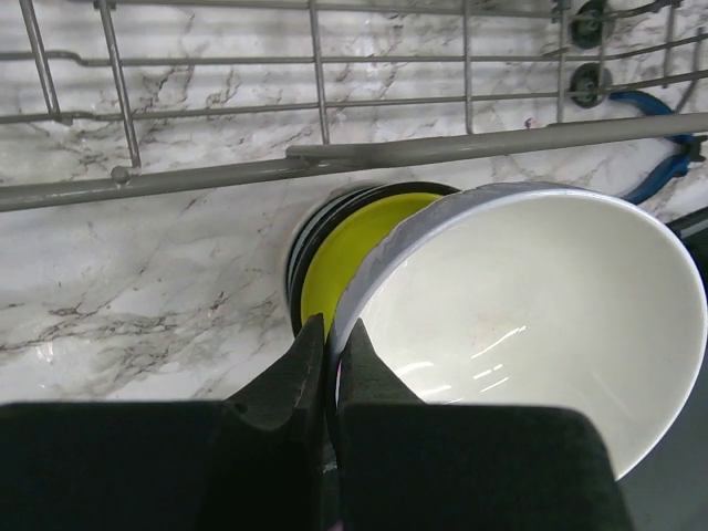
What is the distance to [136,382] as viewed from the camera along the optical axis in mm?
284

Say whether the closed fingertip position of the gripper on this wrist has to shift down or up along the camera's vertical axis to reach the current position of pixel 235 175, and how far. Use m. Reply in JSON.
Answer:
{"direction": "up", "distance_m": 0.050}

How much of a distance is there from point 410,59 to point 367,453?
0.33 metres

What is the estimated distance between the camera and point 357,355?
0.344ft

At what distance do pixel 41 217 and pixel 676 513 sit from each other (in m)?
0.81

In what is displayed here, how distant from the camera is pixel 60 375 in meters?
0.27

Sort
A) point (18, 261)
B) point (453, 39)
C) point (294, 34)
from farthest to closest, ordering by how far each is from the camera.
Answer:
point (453, 39) > point (294, 34) > point (18, 261)

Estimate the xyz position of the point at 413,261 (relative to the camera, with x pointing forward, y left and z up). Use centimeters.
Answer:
(15.6, -2.0, 0.3)

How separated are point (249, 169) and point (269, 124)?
15.5 centimetres

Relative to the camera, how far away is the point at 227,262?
0.959ft

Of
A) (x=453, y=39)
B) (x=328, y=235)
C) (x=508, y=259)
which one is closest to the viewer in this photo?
(x=508, y=259)

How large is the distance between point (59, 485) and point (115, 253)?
26.8 centimetres

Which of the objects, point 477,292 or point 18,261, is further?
point 18,261

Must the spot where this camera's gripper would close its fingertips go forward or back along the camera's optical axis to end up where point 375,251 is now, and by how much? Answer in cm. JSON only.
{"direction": "back", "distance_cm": 2.6}

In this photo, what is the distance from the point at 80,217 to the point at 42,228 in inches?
0.79

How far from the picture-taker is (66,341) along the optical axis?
0.863ft

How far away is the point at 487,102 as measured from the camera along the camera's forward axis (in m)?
0.35

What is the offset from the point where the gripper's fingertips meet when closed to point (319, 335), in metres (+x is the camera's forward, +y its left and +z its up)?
(-0.027, 0.004, 0.001)

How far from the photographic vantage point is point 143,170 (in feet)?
0.86

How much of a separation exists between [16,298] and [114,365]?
6.8 centimetres

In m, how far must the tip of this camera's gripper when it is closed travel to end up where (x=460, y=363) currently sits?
0.06

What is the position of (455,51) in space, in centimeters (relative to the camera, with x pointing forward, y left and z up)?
(32.9, -7.5, 16.8)

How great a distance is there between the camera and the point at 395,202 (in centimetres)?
22.9

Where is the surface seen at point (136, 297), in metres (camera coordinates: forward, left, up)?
(0.274, 0.140, -0.017)

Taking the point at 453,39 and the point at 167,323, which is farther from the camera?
the point at 453,39

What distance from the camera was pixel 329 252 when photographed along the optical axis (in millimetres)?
224

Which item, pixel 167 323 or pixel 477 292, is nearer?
pixel 477 292
